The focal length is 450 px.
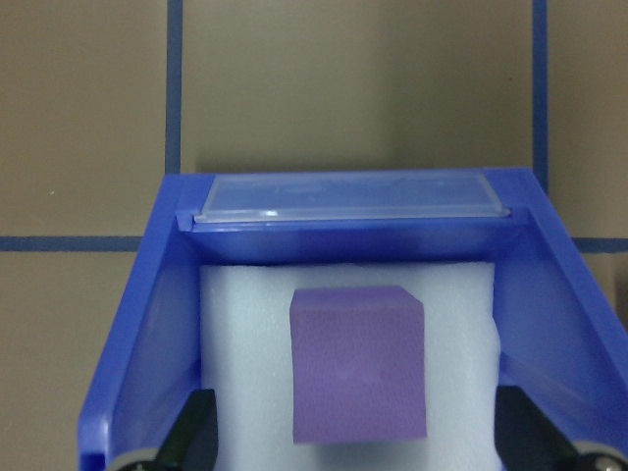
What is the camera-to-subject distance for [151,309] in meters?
0.197

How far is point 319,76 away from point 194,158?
0.097 meters

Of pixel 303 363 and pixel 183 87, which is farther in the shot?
pixel 183 87

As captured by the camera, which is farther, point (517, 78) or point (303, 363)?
point (517, 78)

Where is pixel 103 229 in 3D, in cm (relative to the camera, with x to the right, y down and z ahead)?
(-14.0, -0.4, 29.5)

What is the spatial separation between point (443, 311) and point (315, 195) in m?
0.101

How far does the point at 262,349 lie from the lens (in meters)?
0.263

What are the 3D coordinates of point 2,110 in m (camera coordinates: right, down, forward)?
(-0.206, -0.082, 0.296)

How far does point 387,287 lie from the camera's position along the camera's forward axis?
0.842ft

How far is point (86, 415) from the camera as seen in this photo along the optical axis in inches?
6.36

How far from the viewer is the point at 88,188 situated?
29.5cm

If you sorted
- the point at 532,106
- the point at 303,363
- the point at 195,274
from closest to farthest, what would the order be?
1. the point at 303,363
2. the point at 195,274
3. the point at 532,106

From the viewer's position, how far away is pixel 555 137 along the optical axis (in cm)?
29.5

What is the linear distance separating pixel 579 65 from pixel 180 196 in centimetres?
26.6

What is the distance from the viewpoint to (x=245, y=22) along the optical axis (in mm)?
296

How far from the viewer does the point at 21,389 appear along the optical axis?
0.972 ft

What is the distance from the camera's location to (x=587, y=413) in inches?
7.61

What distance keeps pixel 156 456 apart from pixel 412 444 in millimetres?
193

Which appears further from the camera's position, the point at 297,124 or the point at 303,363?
the point at 297,124

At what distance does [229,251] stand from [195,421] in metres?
0.136

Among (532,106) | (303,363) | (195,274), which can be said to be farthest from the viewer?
(532,106)

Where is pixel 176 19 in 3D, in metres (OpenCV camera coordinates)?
(-0.092, -0.141, 0.295)

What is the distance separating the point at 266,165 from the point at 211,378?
13.6cm
